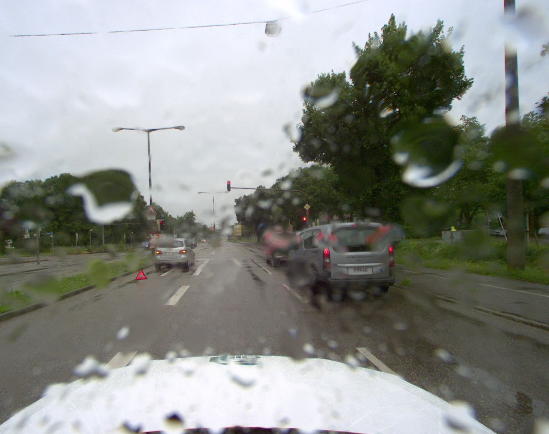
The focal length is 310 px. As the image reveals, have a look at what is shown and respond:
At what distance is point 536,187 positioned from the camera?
19.1m

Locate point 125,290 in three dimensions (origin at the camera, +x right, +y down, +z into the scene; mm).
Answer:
(-5271, 2541, 10199)

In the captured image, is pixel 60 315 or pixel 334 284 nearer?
pixel 60 315

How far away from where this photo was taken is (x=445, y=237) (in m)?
27.0

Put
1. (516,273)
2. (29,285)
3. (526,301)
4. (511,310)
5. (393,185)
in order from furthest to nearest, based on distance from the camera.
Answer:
(393,185), (516,273), (29,285), (526,301), (511,310)

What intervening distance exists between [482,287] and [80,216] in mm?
71749

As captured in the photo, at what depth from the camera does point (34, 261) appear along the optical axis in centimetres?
2780

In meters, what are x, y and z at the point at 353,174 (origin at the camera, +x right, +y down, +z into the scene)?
(4.37, -2.38, 19.22)

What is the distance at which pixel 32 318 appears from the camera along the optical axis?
18.0ft

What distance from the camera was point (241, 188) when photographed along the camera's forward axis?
89.3 feet

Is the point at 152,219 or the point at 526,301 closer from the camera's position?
the point at 526,301

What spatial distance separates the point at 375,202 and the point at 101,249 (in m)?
58.1

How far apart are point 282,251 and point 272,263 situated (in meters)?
0.75

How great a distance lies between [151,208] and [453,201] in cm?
6346

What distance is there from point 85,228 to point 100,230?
124 inches

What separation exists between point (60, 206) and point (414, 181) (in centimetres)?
6886

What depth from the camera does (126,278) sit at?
10.4m

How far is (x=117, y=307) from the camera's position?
9.99 m

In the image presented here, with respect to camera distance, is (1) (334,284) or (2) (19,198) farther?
(2) (19,198)

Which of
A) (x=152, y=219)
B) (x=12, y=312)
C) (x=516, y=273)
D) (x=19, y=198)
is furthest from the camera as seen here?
(x=19, y=198)

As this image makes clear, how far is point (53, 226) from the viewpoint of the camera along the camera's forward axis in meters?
58.9

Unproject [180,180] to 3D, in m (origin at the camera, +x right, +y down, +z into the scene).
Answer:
(-7.41, -2.78, 23.57)

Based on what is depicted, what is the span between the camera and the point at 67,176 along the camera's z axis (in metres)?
63.3
